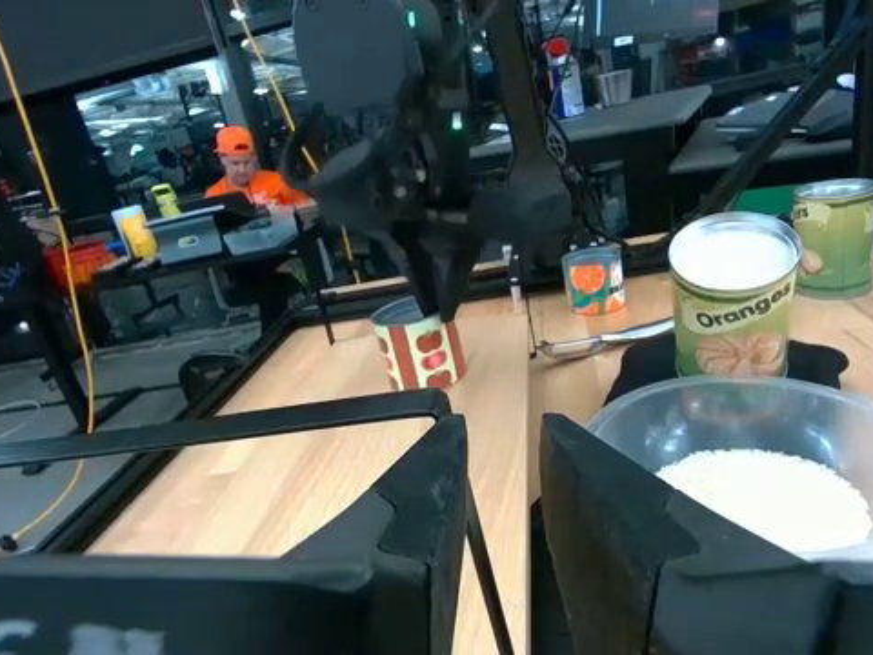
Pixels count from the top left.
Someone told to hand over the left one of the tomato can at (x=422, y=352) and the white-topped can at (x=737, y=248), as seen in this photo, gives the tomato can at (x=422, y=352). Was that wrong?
No.
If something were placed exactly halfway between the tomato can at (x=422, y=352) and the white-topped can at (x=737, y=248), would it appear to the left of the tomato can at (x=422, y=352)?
No.
